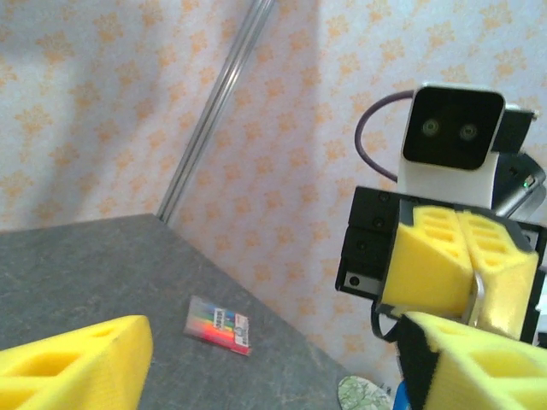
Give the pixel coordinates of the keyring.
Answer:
(473, 297)

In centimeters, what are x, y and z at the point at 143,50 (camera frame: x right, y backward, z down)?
(-24.7, -65.3, -30.3)

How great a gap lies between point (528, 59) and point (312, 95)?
0.427 m

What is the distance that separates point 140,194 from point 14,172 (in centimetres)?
32.1

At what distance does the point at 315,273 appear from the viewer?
0.835 meters

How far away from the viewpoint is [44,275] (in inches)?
22.50

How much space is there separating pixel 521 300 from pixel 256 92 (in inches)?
32.52

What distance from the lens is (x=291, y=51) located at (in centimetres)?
82.2

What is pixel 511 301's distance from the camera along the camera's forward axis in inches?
4.46

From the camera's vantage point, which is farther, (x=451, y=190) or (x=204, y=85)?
(x=204, y=85)

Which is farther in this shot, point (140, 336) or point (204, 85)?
point (204, 85)

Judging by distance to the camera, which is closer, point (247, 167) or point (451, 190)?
point (451, 190)

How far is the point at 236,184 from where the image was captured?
2.984ft

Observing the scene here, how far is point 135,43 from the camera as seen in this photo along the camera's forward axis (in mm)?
631

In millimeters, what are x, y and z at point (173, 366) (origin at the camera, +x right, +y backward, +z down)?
(-155, -537, 259)

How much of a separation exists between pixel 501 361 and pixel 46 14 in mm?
651

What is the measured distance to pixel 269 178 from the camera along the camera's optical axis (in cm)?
86.9

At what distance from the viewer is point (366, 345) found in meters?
0.793

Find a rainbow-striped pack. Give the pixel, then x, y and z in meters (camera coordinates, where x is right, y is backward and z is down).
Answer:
(218, 324), at (-0.099, -0.653, 0.230)
